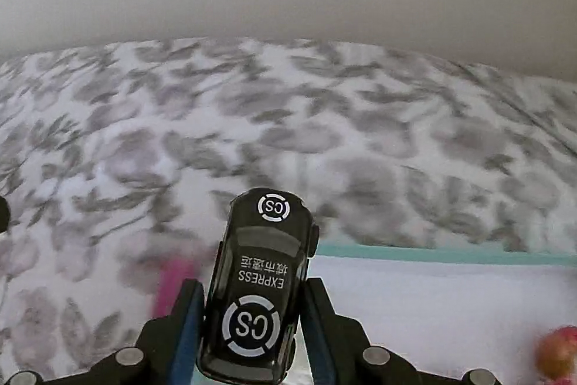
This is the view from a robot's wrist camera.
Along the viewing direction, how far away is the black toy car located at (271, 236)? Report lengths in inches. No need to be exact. 5
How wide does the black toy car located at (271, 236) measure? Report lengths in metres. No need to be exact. 0.03
